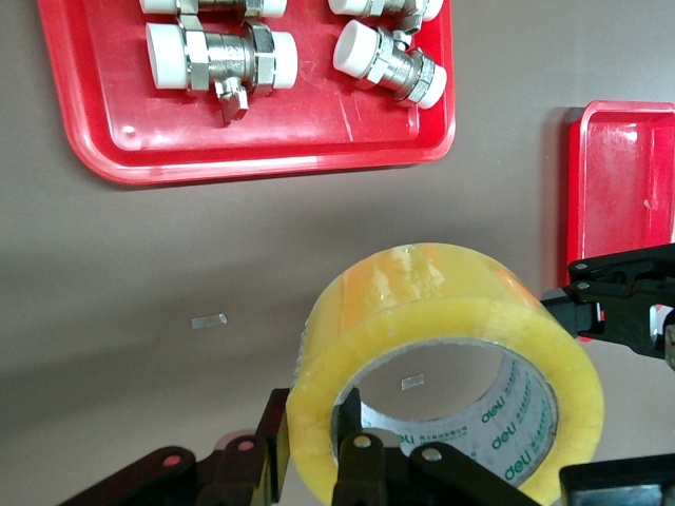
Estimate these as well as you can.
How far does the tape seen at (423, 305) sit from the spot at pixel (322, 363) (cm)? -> Roughly 3.7 centimetres in a straight line.
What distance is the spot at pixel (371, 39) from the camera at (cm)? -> Close to 33.6 centimetres.
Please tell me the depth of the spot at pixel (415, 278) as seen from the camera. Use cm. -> The camera is 13.4 centimetres from the spot at pixel (415, 278).
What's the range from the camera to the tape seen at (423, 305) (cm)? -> Roughly 12.1 centimetres.
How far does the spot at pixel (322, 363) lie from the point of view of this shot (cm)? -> Close to 12.9 centimetres.
